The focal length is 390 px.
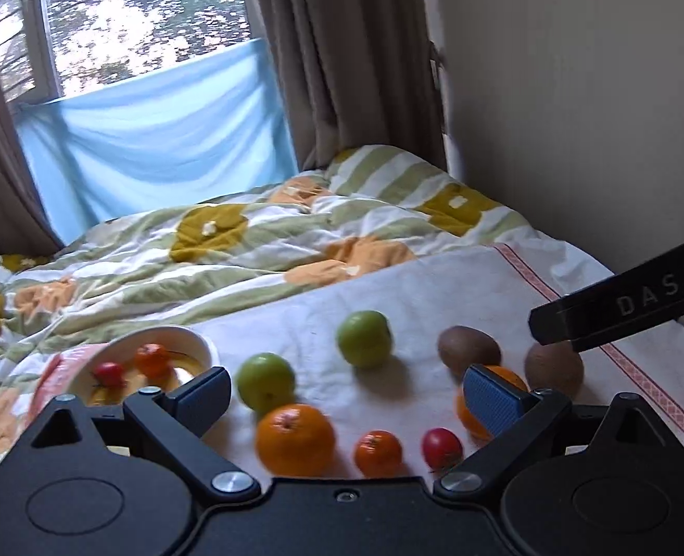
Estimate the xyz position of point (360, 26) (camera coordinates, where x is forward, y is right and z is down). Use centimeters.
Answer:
(116.1, 6.2, -88.8)

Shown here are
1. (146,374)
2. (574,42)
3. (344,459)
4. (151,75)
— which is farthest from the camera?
(151,75)

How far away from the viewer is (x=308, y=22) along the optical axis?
109.6 cm

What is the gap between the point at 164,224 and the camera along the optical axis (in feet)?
3.763

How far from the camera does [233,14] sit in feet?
4.152

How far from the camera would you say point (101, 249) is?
116.1cm

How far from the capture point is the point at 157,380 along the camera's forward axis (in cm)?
37.2

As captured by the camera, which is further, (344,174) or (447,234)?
(344,174)

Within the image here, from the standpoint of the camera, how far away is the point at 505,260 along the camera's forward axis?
1.519 ft

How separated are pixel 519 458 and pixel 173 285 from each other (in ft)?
3.064

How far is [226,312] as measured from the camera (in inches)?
30.74

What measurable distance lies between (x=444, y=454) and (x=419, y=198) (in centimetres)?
93.6

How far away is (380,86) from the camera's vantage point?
1.342 meters

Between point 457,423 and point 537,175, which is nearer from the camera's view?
point 457,423

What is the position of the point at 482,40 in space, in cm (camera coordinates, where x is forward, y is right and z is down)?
(102.9, 45.2, -77.4)

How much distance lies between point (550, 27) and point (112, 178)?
1.668 m

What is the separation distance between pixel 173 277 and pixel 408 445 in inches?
31.22

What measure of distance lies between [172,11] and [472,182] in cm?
140.5

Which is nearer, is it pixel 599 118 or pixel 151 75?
pixel 599 118

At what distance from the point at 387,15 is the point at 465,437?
1435 millimetres

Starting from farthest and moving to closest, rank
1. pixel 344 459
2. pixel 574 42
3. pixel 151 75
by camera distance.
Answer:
pixel 151 75, pixel 574 42, pixel 344 459

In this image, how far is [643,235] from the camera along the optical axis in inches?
27.27

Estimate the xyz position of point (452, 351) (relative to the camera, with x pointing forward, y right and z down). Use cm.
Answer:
(32.1, 9.5, 6.3)
